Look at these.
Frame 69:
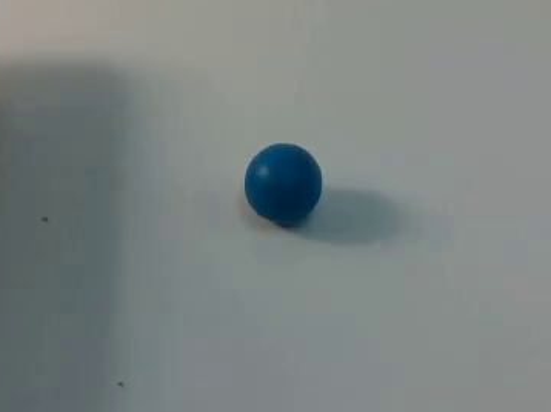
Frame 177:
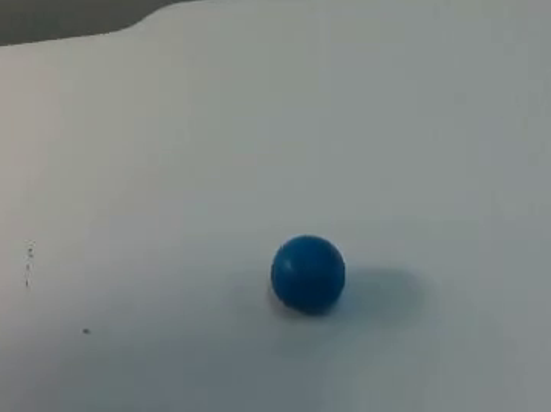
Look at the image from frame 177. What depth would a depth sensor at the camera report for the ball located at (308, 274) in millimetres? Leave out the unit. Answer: 512
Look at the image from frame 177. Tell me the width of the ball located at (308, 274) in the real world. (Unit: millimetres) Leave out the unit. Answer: 41
